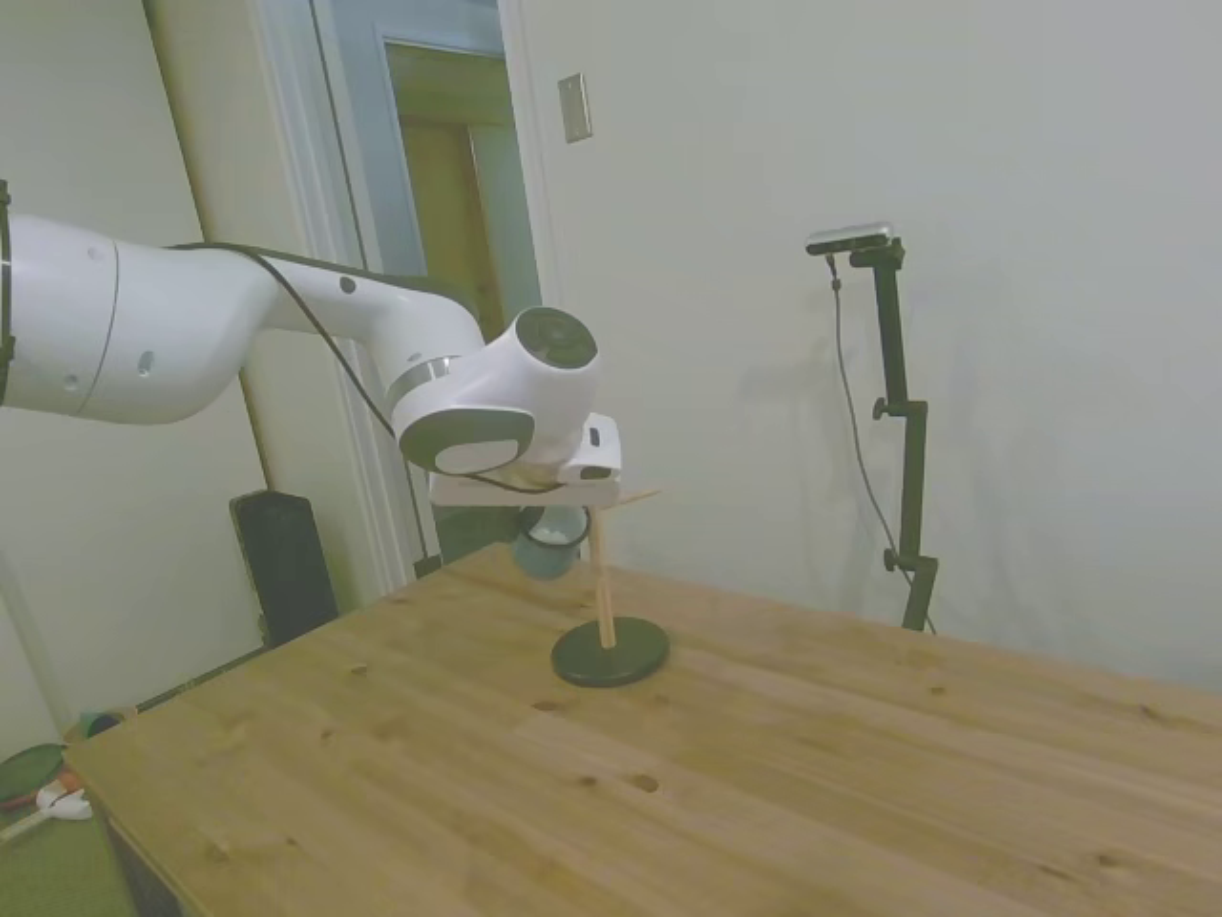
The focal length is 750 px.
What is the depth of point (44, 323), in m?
0.394
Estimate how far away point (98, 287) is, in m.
0.411
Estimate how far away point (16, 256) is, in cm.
38.8
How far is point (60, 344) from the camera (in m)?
0.401
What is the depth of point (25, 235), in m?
0.397
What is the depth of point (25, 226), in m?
0.402
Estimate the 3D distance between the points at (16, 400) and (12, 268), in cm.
7.3
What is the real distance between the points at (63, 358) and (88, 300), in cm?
3.4
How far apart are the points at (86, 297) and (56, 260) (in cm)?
2.3
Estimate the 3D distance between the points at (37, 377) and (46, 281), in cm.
5.2
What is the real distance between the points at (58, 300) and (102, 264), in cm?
3.3
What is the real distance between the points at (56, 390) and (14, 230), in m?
0.085
